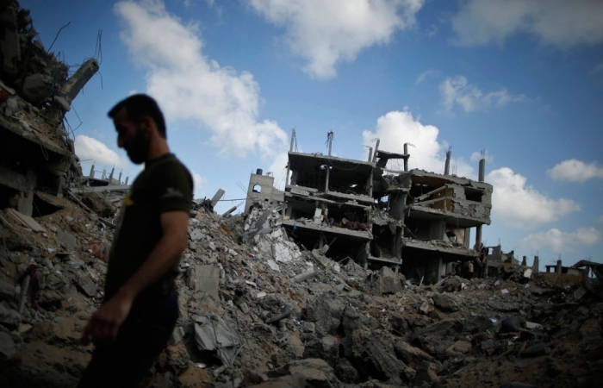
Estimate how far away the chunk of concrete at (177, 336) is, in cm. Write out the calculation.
Edges: (180, 326), (173, 345)
Actual size ≈ 31.5 cm
Apparent size = sqrt((180 - 173)^2 + (345 - 326)^2) = 20 px
Focal length ≈ 350 px
Distance from the camera = focal length * actual size / apparent size = 350 * 31.5 / 20 = 551.2 cm
